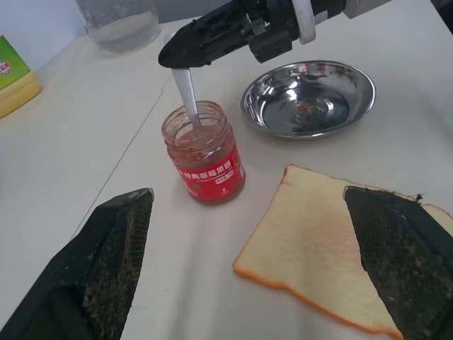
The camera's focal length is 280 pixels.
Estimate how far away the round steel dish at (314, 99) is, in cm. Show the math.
Physical span ≈ 13.8 cm
Edge pixels: (241, 99), (374, 99)
Apparent span = 374 - 241 = 133 px
Depth = focal length × physical span / apparent span = 280 × 13.8 / 133 = 29.1 cm
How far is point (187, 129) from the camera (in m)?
0.212
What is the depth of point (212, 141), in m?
0.209
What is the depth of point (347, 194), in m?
0.101
